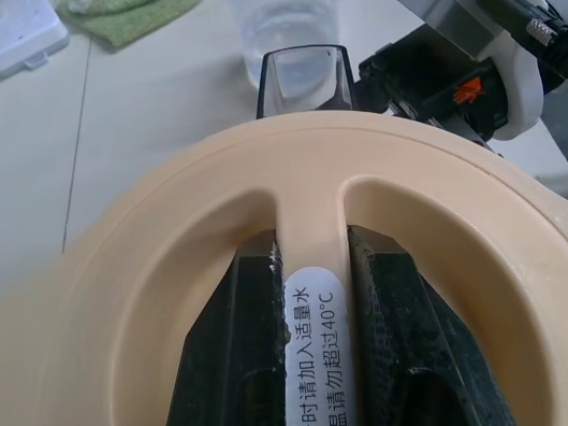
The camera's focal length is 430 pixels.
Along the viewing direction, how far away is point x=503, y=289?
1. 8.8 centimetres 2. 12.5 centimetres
1. 8.8 centimetres
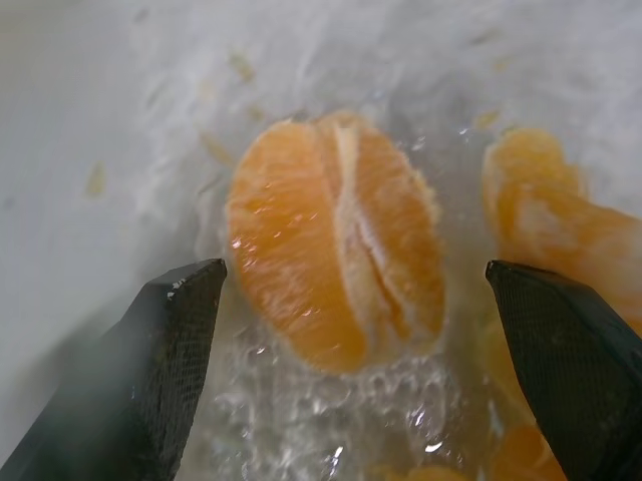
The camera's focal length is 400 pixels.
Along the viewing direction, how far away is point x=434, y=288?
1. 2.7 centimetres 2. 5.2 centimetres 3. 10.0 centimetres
3. 10.0 centimetres
